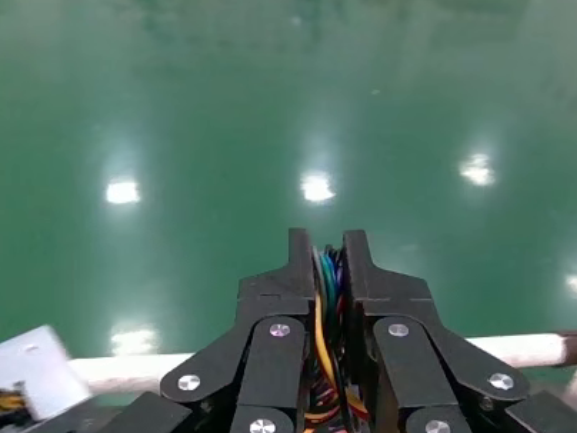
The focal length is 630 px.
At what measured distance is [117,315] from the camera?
56.36 inches

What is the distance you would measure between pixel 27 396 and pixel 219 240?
4.484 ft

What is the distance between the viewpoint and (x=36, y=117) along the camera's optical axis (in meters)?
2.04

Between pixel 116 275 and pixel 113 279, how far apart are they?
0.055ft

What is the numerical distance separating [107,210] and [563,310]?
1.25 m

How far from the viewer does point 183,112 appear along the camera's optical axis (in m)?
2.17

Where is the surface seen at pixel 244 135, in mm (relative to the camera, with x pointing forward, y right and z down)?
(2112, -148, -273)

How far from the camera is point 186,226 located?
1.71 m

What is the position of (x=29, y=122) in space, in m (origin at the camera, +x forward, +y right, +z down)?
(2.017, -0.838, -0.304)

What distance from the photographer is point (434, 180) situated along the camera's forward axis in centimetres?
203.0

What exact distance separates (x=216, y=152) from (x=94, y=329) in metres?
0.80

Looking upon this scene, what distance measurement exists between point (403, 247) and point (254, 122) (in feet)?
2.47

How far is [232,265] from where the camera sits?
5.299 feet

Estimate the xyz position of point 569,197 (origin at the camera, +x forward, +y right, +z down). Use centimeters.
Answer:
(205.0, 92.2, -6.0)

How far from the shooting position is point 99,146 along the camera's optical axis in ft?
6.42

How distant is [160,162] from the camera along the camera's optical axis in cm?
192.5

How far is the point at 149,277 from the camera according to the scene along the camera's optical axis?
153.9 cm

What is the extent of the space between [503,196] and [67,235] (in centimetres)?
133.0
